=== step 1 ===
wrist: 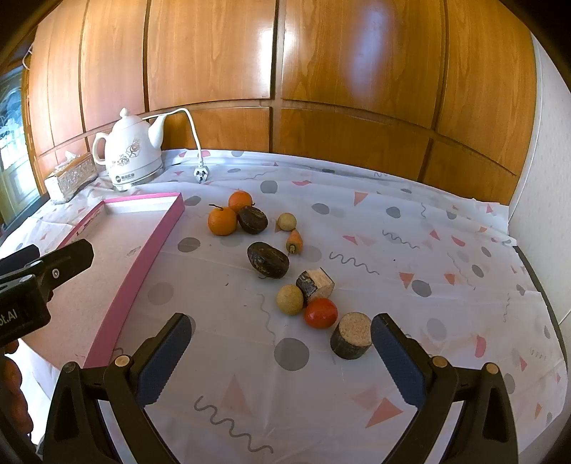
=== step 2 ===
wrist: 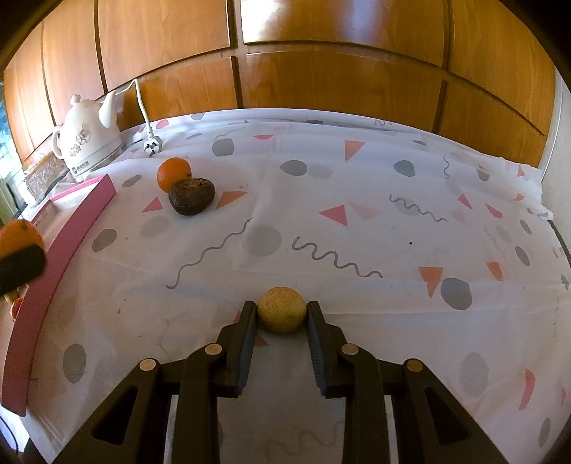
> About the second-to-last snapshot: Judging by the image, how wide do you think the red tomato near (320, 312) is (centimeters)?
3.1
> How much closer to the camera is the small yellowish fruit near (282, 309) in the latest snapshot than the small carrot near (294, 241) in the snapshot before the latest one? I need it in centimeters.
15.7
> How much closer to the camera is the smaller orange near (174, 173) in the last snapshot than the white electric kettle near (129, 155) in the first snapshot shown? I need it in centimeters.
18.2
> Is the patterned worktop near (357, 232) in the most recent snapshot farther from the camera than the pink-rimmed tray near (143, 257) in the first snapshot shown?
no
